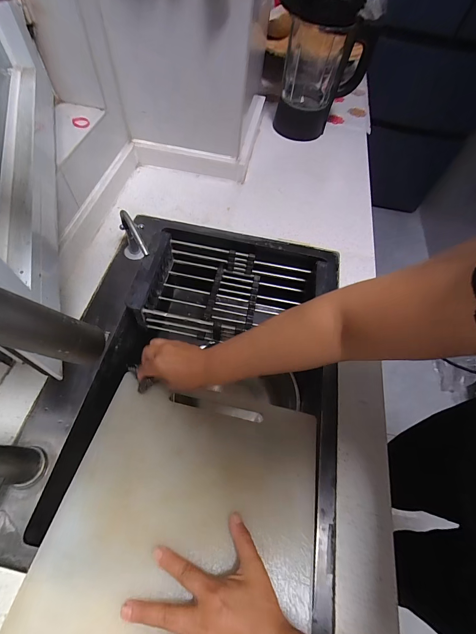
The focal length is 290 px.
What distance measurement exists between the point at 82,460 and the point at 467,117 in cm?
185.7

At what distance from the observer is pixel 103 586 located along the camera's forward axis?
12.94 inches

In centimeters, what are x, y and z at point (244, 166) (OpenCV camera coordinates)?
(1.4, -36.1, 69.7)

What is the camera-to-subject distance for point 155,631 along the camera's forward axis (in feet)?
1.006

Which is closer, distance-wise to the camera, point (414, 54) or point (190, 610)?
point (190, 610)

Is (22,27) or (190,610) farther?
(22,27)

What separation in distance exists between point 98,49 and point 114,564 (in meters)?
0.796

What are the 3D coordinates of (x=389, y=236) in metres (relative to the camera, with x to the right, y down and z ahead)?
(0.803, -0.433, 1.580)

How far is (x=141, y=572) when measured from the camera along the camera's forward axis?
0.339 metres

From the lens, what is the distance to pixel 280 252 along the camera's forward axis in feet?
2.092

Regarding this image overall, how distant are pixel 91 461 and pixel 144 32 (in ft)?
2.377

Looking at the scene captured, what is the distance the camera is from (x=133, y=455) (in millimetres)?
417

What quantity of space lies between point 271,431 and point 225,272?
36.7 cm

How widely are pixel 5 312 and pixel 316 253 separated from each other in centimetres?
59.7

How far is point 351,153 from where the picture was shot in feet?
2.701

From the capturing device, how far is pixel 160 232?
0.624 m

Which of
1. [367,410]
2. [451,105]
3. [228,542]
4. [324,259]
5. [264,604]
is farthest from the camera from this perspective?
[451,105]

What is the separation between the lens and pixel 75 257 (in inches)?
22.59

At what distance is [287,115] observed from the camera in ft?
2.504

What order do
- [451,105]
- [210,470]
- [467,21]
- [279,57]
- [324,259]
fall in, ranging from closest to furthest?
[210,470] < [324,259] < [279,57] < [467,21] < [451,105]

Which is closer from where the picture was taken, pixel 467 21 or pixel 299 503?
pixel 299 503

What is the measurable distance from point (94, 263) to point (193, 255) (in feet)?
0.687

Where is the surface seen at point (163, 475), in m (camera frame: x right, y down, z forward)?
(-0.101, 0.215, 0.405)
